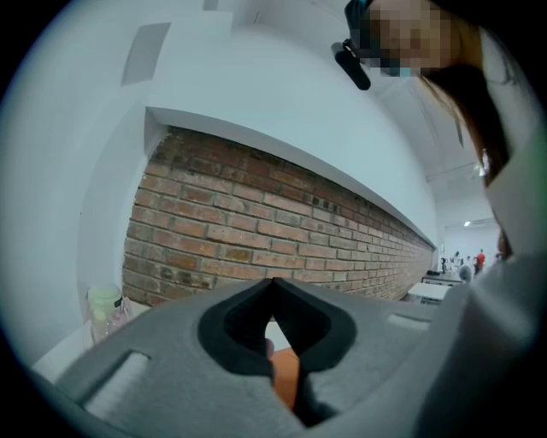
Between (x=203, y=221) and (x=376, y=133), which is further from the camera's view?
(x=376, y=133)

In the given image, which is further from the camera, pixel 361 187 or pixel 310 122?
pixel 361 187

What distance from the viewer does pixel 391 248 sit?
875 millimetres

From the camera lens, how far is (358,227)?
70.4cm

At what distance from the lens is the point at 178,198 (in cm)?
39.3

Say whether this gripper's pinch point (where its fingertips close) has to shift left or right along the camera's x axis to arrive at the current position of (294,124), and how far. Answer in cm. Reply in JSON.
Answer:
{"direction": "right", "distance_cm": 7.4}

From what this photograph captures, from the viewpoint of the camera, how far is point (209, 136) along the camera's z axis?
44.9 cm

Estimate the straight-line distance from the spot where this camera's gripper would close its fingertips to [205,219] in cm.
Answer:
39.8

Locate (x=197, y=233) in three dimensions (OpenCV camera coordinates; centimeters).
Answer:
(-25.8, 5.7, 40.7)

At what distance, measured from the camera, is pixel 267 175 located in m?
0.524

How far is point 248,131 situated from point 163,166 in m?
0.339

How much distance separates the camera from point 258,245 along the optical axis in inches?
18.92

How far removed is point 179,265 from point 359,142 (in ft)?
3.357

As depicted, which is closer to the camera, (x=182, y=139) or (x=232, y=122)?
(x=232, y=122)

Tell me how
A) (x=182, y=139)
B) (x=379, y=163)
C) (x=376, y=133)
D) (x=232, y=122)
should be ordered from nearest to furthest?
(x=232, y=122)
(x=182, y=139)
(x=379, y=163)
(x=376, y=133)

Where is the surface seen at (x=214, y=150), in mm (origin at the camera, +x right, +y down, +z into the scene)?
(-233, -264, 453)

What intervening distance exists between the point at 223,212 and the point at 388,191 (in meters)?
0.958

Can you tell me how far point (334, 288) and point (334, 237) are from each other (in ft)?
0.903

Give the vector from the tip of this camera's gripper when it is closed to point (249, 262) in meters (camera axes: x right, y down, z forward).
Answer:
(-0.093, 0.113, 0.352)

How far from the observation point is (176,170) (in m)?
0.396

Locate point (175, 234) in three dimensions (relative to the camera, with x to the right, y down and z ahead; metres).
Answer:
(-0.332, 0.060, 0.379)

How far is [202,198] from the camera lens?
1.397 ft

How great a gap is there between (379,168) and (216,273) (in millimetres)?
1023

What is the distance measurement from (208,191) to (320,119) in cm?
57.4

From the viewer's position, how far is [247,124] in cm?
35.6

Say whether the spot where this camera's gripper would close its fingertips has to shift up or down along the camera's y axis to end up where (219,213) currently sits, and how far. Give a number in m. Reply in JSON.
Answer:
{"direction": "up", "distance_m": 0.068}

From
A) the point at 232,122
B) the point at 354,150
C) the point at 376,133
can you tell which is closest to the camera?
the point at 232,122
